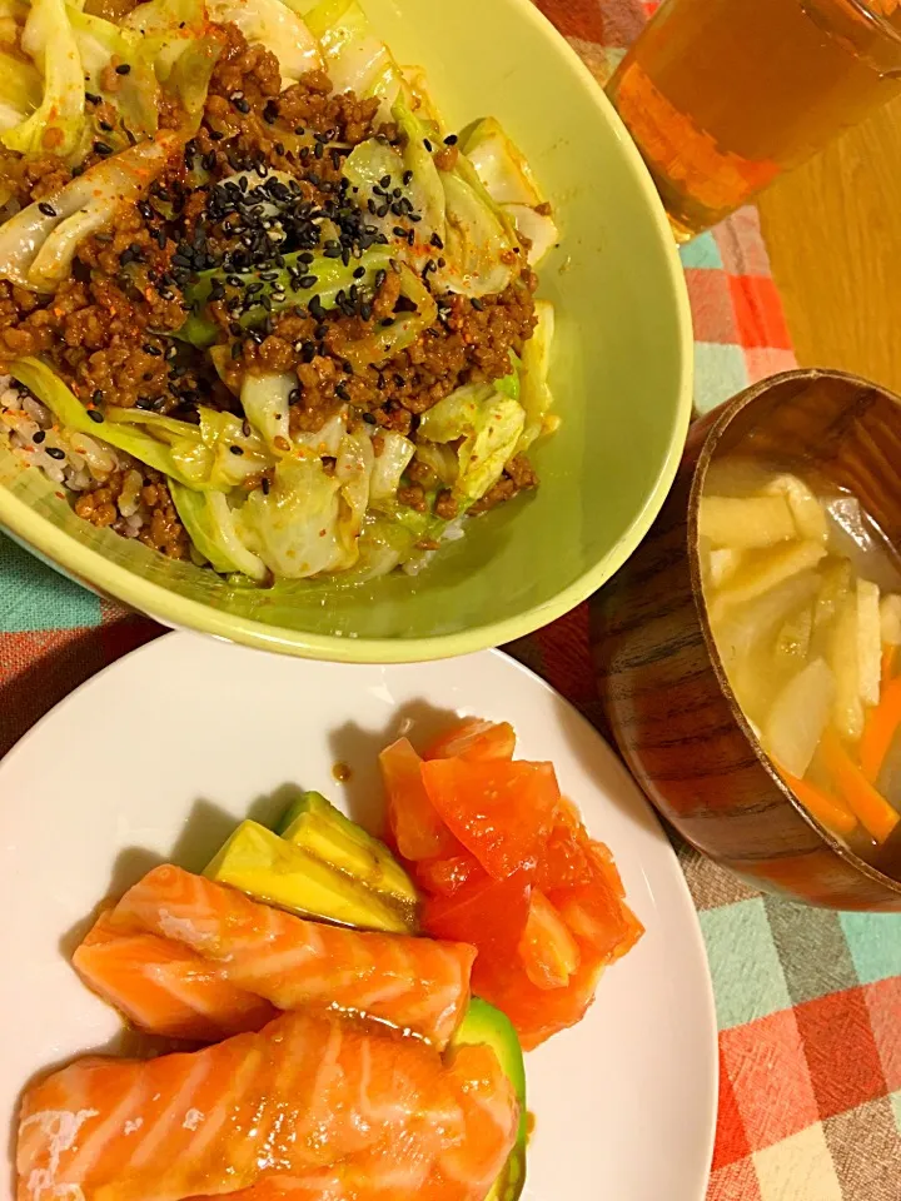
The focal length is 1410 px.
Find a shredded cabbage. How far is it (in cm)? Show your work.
Pixel: (282, 289)
Edge pixels: (182, 327), (389, 259)
Span in the image = sqrt((389 - 182)^2 + (327 - 259)^2) = 218 px
Actual span ≈ 5.0 cm
Distance = focal length * actual span / span in the image = 1410 * 5.0 / 218 = 32.3 cm
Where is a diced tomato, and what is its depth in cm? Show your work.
Pixel: (496, 808)
Edge pixels: (422, 766), (546, 840)
Span in the image = sqrt((546 - 422)^2 + (840 - 766)^2) = 144 px
Actual span ≈ 3.8 cm
Distance = focal length * actual span / span in the image = 1410 * 3.8 / 144 = 37.2 cm
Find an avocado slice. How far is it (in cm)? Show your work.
Pixel: (302, 881)
Edge pixels: (222, 848), (414, 926)
Span in the image = sqrt((414 - 222)^2 + (926 - 848)^2) = 207 px
Actual span ≈ 5.1 cm
Distance = focal length * actual span / span in the image = 1410 * 5.1 / 207 = 34.7 cm
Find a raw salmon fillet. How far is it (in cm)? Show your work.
Pixel: (304, 953)
Edge pixels: (122, 898), (467, 1003)
Span in the image = sqrt((467 - 122)^2 + (1003 - 898)^2) = 361 px
Actual span ≈ 8.7 cm
Distance = focal length * actual span / span in the image = 1410 * 8.7 / 361 = 34.0 cm
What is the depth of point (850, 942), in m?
0.450
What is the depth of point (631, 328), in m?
0.364
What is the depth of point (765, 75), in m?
0.394
